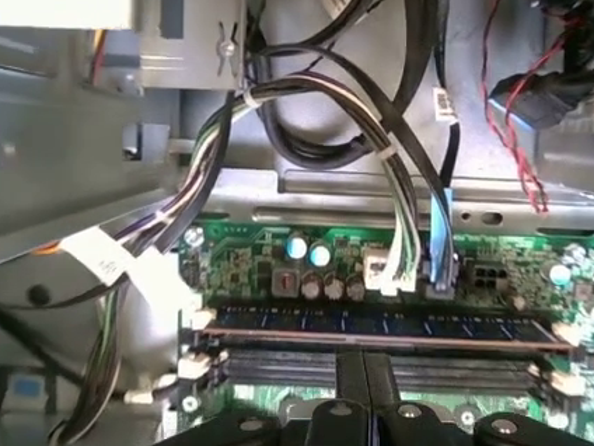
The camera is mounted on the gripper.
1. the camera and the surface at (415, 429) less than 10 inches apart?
Yes
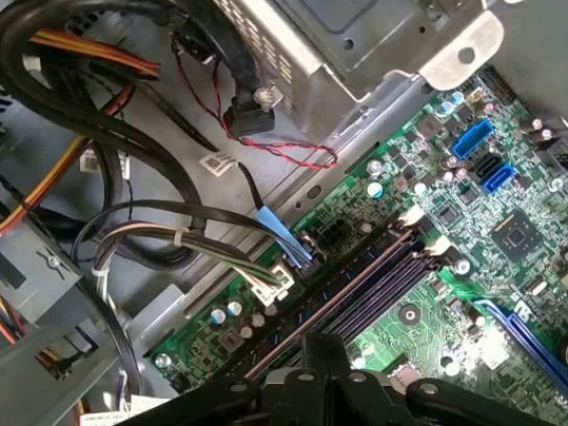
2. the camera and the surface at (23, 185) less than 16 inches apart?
Yes
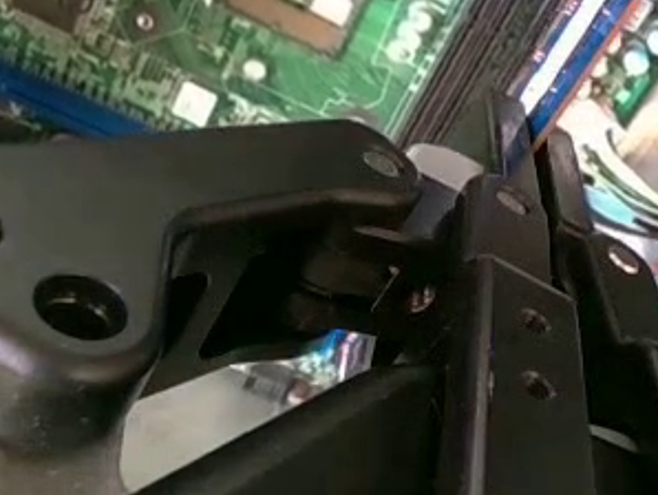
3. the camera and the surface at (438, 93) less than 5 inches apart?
No
